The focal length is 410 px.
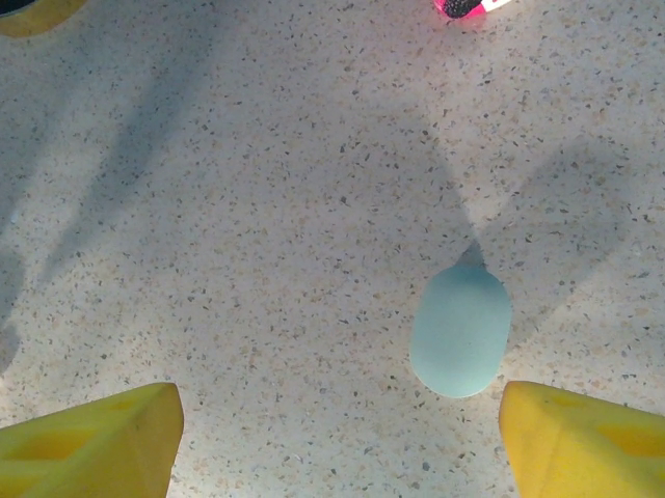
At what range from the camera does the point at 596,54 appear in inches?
8.29

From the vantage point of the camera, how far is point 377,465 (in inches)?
7.92

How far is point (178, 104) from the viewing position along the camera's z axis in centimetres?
28.0

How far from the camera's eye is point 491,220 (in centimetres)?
20.9

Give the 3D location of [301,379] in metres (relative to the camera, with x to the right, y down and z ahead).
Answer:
(-0.017, 0.068, 0.220)

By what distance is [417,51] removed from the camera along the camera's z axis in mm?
238

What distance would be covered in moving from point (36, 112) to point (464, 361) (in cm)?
36.0

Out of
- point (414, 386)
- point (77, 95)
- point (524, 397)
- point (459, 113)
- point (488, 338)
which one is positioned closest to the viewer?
point (524, 397)

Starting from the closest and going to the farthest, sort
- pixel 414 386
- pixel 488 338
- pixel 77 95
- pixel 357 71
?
pixel 488 338 → pixel 414 386 → pixel 357 71 → pixel 77 95

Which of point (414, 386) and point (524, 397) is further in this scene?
point (414, 386)

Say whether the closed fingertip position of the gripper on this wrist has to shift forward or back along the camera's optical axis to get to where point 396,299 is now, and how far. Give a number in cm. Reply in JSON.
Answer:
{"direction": "forward", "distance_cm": 12.2}

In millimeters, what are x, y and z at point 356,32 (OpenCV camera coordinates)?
(14, -138, 252)

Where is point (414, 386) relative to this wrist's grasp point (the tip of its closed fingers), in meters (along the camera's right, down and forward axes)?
(0.039, 0.032, 0.111)

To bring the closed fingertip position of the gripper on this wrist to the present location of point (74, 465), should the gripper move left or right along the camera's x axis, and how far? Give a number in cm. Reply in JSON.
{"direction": "left", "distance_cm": 3.9}

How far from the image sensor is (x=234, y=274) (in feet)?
0.797

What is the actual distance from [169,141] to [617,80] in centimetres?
26.6

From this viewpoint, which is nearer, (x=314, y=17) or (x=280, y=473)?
(x=280, y=473)

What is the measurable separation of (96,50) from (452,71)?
27.0 centimetres

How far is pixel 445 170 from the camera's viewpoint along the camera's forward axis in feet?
0.723

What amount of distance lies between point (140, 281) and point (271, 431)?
0.126 metres

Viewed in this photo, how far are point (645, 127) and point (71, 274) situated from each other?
351 mm

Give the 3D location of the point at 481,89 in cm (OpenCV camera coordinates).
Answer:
(8.2, -9.0, 22.3)

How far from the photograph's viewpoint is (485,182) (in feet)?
0.700

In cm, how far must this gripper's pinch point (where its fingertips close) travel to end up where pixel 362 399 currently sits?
12.4

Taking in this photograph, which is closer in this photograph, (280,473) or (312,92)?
(280,473)

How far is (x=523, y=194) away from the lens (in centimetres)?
20.7

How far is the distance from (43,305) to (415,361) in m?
0.255
